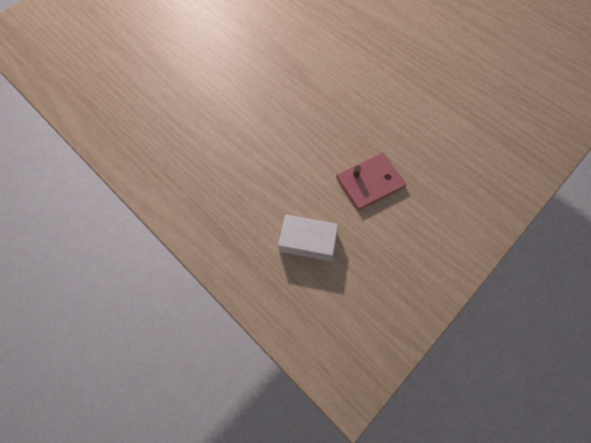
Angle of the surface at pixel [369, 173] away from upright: 90°
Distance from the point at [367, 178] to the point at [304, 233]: 12cm
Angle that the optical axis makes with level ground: 67°
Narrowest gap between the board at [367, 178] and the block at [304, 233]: 4cm
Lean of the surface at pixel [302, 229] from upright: 90°
